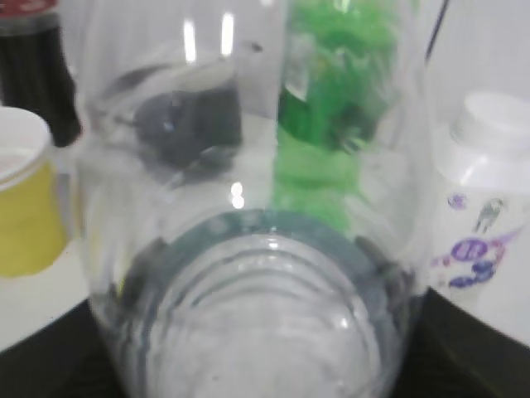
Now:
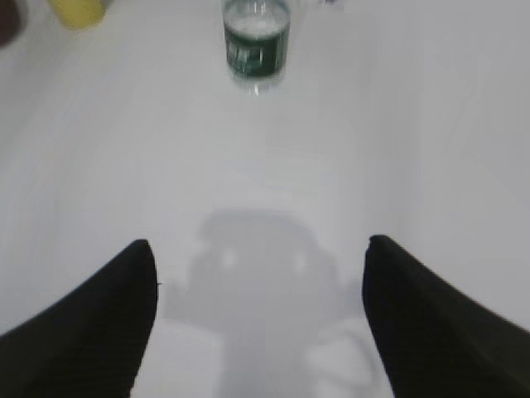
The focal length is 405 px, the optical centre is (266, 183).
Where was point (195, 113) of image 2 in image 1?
out of view
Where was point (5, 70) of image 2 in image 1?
out of view
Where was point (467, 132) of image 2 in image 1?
out of view
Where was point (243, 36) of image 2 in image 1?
out of view
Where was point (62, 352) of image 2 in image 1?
on the gripper
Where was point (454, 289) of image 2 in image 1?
on the gripper
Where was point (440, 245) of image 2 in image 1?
out of view
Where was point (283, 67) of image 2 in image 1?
out of view
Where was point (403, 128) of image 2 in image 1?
out of view
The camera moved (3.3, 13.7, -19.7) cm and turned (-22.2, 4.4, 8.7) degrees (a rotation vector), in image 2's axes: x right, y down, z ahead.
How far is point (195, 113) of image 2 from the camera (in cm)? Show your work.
Same point in image 1: out of view, so can't triangulate
Depth by eye ≈ 37.6 cm
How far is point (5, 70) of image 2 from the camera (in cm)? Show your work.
Same point in image 1: out of view, so can't triangulate
Depth by eye ≈ 39.4 cm
